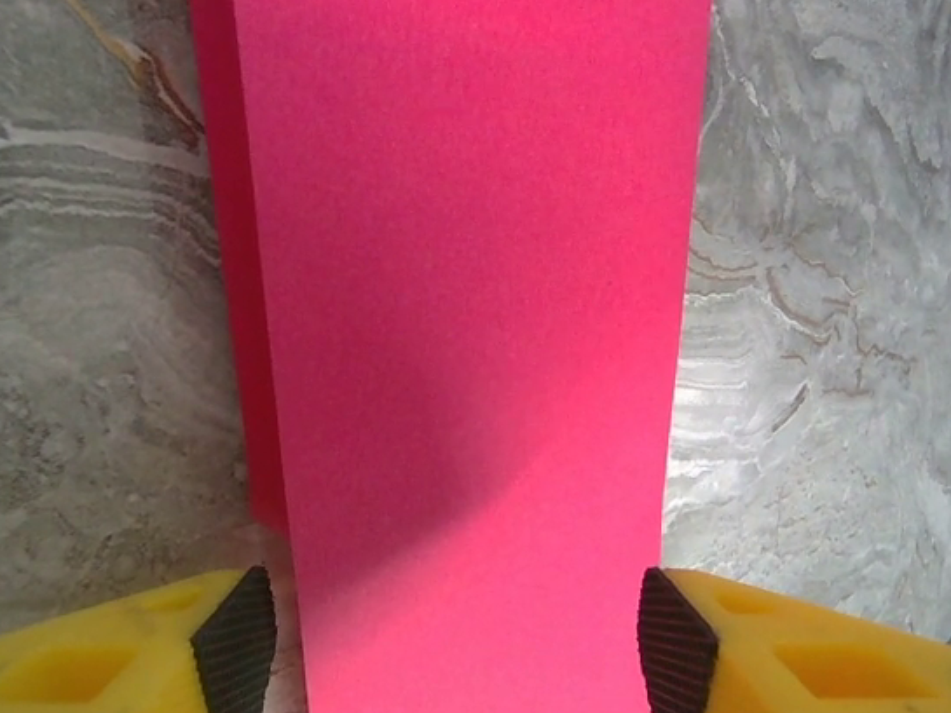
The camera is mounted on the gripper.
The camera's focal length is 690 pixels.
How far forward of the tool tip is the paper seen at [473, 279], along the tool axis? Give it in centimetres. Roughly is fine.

about 3 cm

